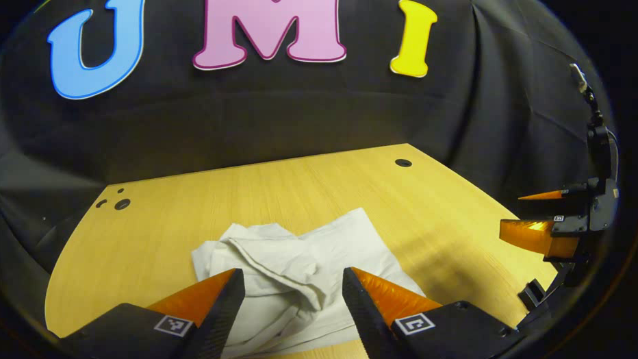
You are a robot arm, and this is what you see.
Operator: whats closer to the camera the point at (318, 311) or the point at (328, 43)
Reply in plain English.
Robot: Weighing the point at (318, 311) against the point at (328, 43) for camera distance, the nearer is the point at (318, 311).
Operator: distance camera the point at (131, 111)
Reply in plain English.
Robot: Relative to the camera, the point at (131, 111) sits at a depth of 12.6 inches.
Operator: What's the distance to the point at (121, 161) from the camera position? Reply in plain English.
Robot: The estimated depth of the point at (121, 161) from the camera is 15.8 inches.
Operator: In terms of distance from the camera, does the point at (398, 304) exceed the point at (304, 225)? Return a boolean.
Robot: False
